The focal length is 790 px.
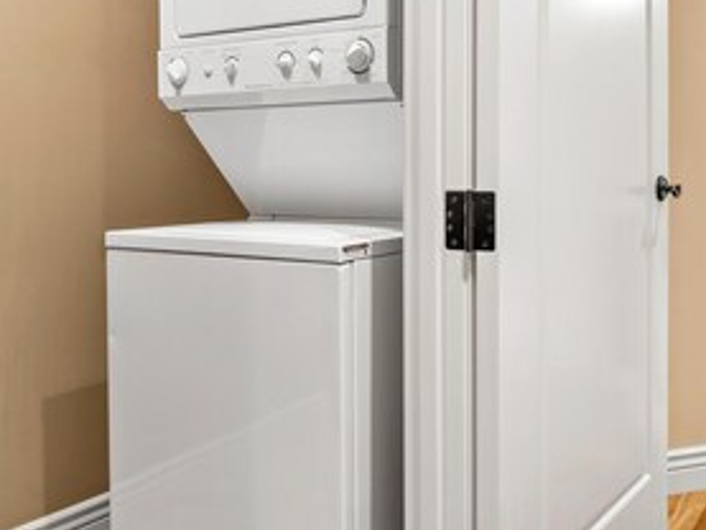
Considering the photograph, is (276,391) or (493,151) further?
(276,391)

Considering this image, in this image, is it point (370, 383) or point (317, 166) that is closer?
point (370, 383)

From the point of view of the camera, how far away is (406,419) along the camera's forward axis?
136cm

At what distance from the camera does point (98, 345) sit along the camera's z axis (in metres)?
2.24

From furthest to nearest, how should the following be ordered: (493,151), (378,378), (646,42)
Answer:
1. (646,42)
2. (378,378)
3. (493,151)

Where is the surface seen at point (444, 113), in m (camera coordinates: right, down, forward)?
(0.15, -0.25, 1.28)

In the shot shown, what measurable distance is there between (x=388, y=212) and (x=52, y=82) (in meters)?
0.90

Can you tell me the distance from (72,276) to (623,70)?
4.71 ft

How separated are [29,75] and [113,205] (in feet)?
1.23

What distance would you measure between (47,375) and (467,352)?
1236 millimetres

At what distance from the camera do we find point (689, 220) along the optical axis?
2236 millimetres

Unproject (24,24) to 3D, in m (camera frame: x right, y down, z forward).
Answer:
(-0.74, -0.57, 2.02)

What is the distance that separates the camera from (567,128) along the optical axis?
56.5 inches

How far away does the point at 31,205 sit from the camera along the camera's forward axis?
6.80 ft

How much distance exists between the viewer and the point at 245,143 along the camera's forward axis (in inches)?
75.3

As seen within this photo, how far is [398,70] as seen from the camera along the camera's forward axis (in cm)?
151

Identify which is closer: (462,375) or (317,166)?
(462,375)

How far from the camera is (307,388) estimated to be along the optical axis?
4.79 feet

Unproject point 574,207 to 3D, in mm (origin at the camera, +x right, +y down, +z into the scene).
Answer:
(425, -109, 1468)

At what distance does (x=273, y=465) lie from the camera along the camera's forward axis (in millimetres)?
1526

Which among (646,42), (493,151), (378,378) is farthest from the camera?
(646,42)

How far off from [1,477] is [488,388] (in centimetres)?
128

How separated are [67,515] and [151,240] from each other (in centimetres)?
87
